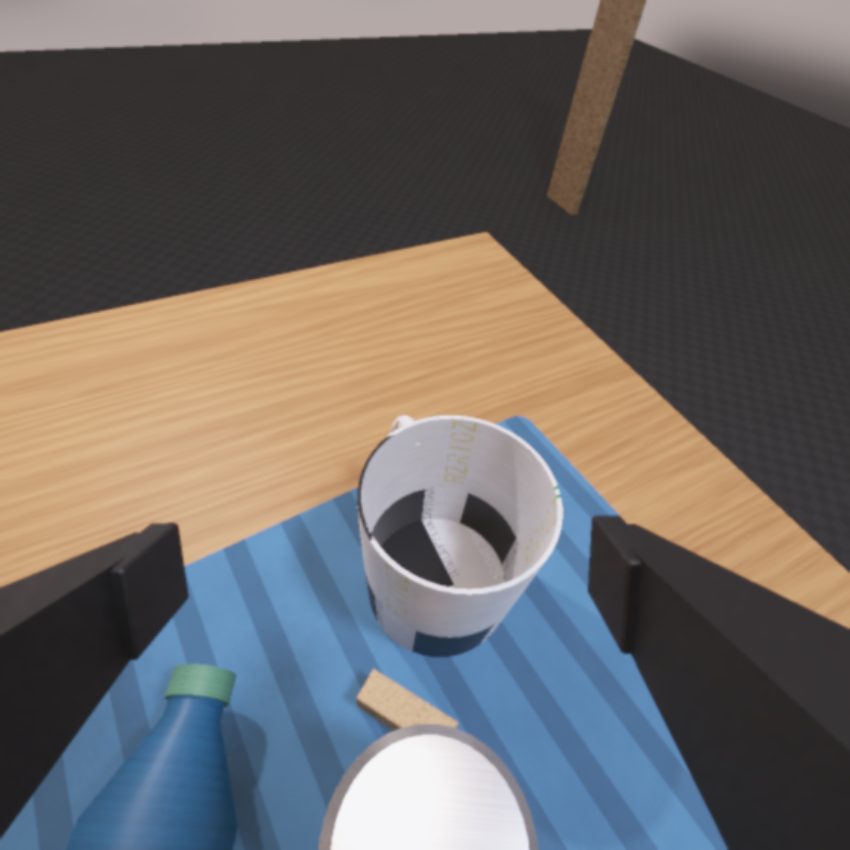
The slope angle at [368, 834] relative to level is 0°.
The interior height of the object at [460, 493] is 4 inches.
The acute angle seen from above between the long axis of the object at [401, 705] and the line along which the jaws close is 29°.
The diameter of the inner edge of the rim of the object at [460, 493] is 4 inches.
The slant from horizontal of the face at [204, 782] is 52°.
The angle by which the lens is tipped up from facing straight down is 40°.
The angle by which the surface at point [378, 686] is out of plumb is 90°.
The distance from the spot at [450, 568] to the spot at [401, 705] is 3 inches.
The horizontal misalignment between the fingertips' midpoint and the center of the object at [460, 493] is 4 inches.
